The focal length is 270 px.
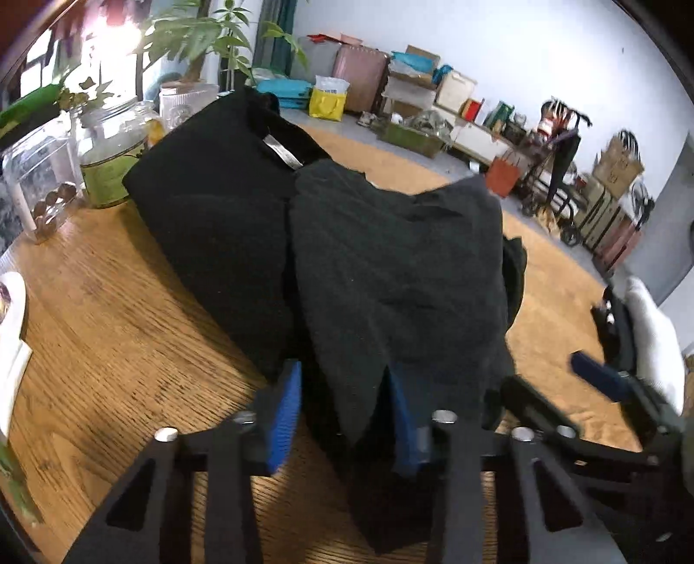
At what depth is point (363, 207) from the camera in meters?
0.137

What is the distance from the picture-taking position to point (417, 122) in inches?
61.80

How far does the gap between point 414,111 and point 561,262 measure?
6.085 ft

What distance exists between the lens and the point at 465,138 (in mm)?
1732

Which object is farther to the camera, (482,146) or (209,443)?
(482,146)

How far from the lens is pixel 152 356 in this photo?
136mm

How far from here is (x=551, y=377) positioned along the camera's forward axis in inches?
7.76

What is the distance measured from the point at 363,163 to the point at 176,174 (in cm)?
27.7

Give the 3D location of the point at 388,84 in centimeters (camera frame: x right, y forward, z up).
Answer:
(33.6, 154.9, 159.2)

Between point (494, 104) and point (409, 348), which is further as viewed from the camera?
point (494, 104)

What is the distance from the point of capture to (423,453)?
62 mm

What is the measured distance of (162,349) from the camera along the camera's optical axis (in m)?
0.141

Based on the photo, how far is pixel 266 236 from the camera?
0.137 metres

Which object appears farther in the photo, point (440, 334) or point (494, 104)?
point (494, 104)

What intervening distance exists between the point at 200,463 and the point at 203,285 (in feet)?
0.356

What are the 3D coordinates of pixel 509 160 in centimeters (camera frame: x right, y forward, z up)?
(126.9, 158.4, 103.8)

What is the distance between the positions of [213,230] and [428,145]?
75.61 inches

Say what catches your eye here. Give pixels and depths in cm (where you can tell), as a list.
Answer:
- black garment (391, 260): 12.3 cm
- wooden table (109, 326)
